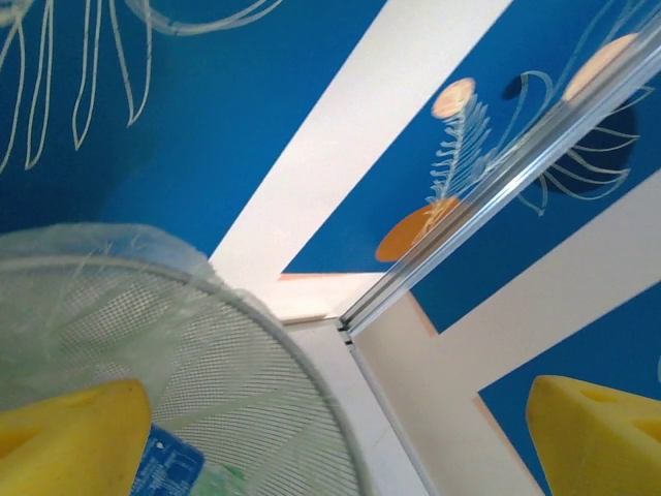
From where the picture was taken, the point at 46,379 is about 26.7 centimetres away.
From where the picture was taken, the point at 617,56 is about 51.7 centimetres away.
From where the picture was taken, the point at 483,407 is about 65.9 centimetres away.
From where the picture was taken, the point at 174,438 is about 22.6 centimetres away.
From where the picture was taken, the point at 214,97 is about 29.9 centimetres away.
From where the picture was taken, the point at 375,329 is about 81.0 centimetres away.
